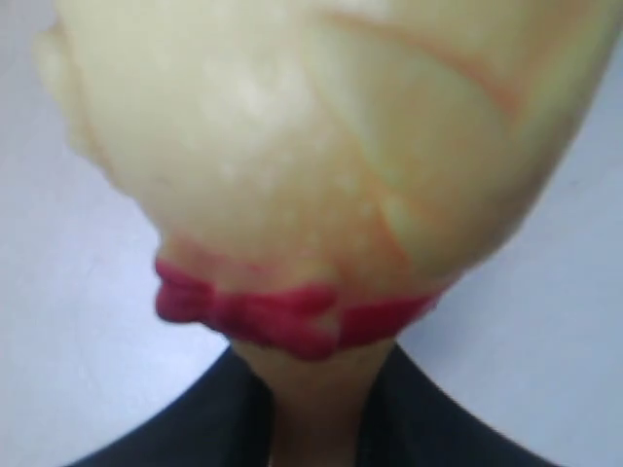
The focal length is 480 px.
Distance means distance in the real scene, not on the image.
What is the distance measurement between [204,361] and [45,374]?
0.239ft

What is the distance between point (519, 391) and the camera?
20.2cm

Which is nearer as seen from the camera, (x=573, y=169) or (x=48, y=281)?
(x=573, y=169)

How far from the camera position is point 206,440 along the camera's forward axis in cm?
6.4

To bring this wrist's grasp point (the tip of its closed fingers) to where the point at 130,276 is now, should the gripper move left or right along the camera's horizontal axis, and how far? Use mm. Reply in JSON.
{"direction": "left", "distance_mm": 75}

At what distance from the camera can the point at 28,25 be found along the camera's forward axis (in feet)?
0.551

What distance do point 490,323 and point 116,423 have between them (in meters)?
0.170

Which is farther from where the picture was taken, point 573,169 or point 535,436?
point 535,436

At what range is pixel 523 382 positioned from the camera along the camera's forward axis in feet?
0.660

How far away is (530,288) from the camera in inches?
7.44

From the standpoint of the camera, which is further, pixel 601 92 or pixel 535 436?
pixel 535 436

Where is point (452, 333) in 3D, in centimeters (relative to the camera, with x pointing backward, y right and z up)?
(-19.8, 5.8, -5.0)

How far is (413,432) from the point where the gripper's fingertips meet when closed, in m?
0.054

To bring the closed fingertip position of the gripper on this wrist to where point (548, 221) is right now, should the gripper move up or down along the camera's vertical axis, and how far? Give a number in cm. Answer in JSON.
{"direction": "up", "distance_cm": 2.8}

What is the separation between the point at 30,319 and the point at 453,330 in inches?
7.00

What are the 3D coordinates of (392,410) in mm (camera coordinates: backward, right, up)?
(-73, 12, -30)

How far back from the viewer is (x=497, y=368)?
20.0 centimetres

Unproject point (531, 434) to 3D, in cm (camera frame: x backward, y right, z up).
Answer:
(-20.7, 9.5, -9.5)

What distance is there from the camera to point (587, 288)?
18.6 centimetres

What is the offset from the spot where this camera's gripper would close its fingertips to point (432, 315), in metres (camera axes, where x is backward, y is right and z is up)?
(-0.077, 0.048, -0.011)

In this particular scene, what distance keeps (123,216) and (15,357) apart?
0.087 m

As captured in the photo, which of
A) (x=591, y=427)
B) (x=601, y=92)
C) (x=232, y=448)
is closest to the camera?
(x=232, y=448)

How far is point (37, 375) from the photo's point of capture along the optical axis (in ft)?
0.703

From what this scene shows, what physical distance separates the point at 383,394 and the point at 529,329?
141 millimetres

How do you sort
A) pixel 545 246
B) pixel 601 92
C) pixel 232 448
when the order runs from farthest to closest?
pixel 545 246
pixel 601 92
pixel 232 448

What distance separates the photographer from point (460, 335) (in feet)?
0.649
